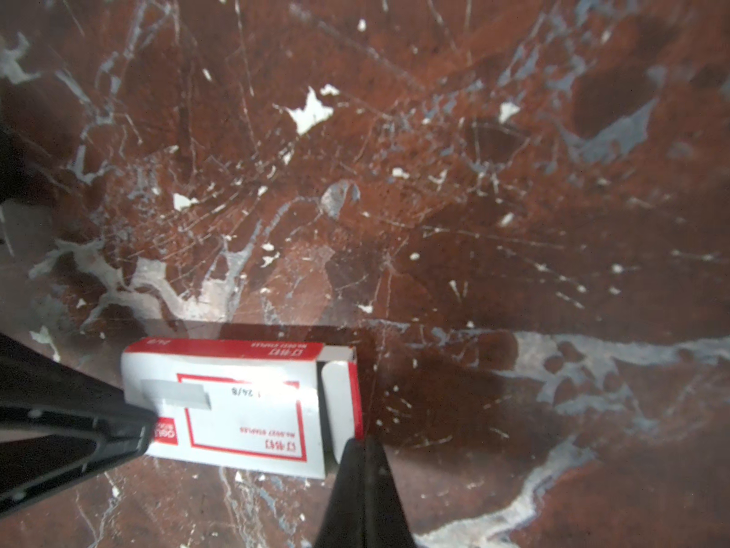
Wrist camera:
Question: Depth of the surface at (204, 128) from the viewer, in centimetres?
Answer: The camera is 9.3 cm from the surface at (204, 128).

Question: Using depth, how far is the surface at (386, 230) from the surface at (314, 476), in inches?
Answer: Roughly 3.0 in.

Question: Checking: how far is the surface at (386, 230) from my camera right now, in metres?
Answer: Somewhere near 0.089 m.

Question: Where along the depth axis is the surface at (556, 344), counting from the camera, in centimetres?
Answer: Roughly 8.7 cm from the viewpoint.

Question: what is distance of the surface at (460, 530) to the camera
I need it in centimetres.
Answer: Approximately 10.5 cm.

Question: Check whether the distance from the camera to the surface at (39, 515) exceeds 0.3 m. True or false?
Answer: false

